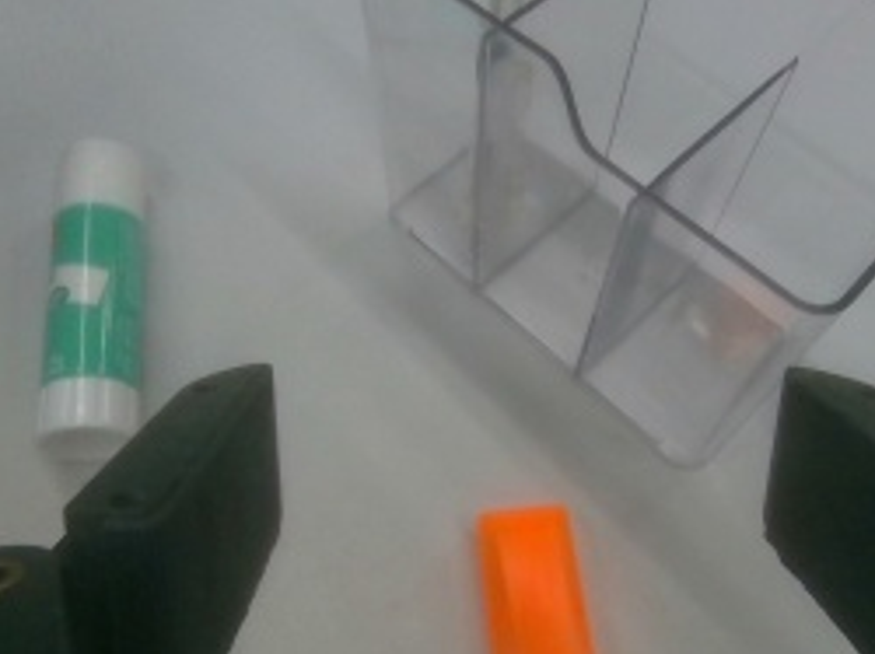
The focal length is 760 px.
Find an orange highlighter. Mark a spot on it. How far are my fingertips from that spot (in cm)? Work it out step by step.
Where the fingertips would meet: pixel (514, 404), depth ≈ 11.2 cm
Orange highlighter: pixel (547, 638), depth ≈ 17.7 cm
Forward = object depth − fingertip depth = 17.7 − 11.2 = 6.5 cm
Right of the fingertips ≈ 1.3 cm
Down from the fingertips ≈ 5.8 cm
Total distance = √(forward² + right² + down²) = √(6.5² + 1.3² + 5.8²) = 8.8 cm
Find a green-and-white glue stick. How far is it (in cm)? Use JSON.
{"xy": [92, 299], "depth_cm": 20.8}
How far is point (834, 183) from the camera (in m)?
0.18
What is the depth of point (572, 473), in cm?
21.2
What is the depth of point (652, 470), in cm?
21.2
